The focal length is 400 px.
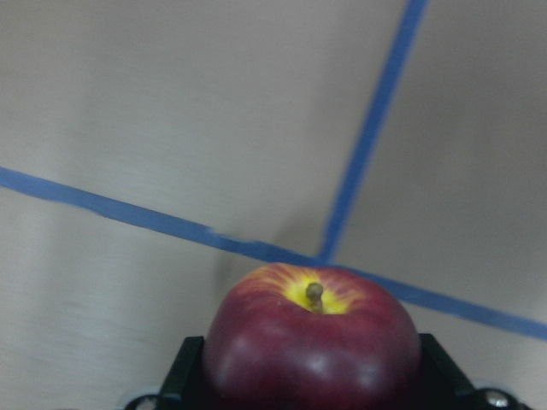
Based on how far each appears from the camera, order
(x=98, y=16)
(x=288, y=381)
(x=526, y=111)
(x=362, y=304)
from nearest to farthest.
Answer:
1. (x=288, y=381)
2. (x=362, y=304)
3. (x=98, y=16)
4. (x=526, y=111)

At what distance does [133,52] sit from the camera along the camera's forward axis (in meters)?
0.194

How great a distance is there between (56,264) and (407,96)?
0.203m

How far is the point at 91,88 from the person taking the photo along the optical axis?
0.641 ft

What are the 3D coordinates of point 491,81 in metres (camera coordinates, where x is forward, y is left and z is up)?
(0.208, -0.114, 0.066)

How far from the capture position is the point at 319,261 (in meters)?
0.216

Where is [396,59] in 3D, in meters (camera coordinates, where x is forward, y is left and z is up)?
(0.203, -0.062, 0.076)

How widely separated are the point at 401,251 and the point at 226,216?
97 mm

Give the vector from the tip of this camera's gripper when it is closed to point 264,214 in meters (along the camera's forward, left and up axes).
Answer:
(0.050, 0.018, 0.053)

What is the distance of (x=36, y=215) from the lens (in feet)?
0.666

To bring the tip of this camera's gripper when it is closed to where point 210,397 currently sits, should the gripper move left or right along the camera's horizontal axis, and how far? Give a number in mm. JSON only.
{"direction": "left", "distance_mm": 32}

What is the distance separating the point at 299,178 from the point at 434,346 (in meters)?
0.105

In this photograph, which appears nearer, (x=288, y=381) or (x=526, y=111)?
(x=288, y=381)

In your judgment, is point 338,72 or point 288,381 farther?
point 338,72

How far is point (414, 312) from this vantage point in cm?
22.4

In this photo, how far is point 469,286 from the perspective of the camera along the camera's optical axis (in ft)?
0.736

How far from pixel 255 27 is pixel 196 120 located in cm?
5.5

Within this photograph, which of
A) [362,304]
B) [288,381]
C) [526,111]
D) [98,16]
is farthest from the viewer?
[526,111]

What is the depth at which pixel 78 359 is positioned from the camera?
0.216m

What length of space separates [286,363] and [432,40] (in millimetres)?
176

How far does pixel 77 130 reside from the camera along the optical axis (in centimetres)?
19.8

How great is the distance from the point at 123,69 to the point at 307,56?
91 mm

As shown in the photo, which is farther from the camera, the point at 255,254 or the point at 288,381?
the point at 255,254

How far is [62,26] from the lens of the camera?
190mm

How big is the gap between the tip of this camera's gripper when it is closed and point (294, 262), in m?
0.061

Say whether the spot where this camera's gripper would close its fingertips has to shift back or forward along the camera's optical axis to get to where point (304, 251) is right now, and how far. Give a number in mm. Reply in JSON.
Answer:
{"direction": "forward", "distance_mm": 55}

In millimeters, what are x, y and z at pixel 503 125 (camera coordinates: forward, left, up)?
(212, -122, 44)
